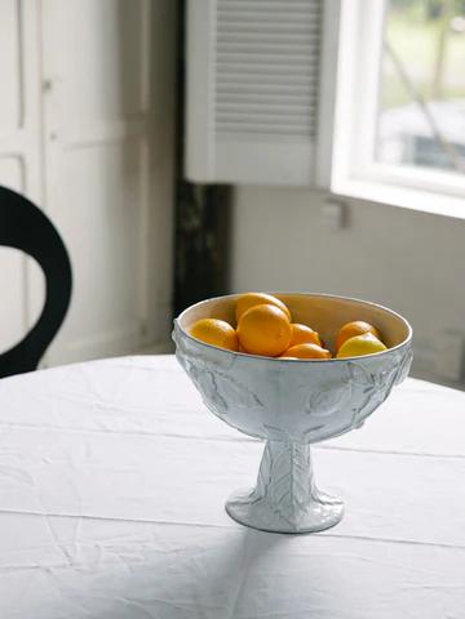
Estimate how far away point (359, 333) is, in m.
1.290
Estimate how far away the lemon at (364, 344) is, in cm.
120.5
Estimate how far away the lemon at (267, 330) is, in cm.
122.9
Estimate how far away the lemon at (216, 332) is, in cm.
124.7
